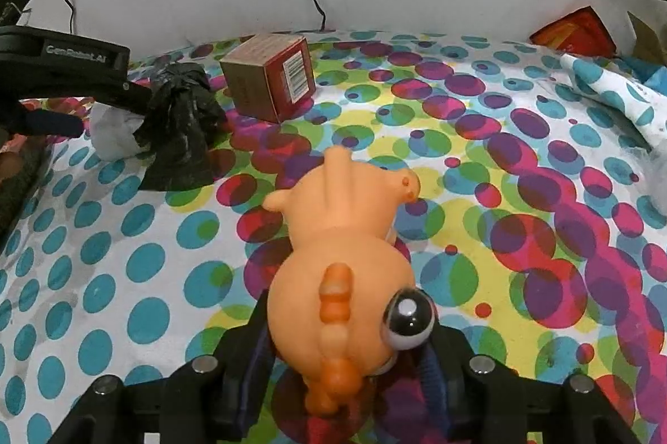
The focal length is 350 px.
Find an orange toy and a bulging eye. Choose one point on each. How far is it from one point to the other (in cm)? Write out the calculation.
Orange toy: pixel (343, 300), depth ~ 8.0 cm
Bulging eye: pixel (409, 318), depth ~ 8.0 cm
Difference across the image ~ 1.7 cm
Depth difference = 8.0 - 8.0 = 0.0 cm
Straight-line distance = sqrt(difference across the image**2 + depth difference**2) = sqrt(1.7**2 + 0.0**2) = 1.7 cm
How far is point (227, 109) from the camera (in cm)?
24.0
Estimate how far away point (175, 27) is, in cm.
33.1
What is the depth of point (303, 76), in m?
0.218
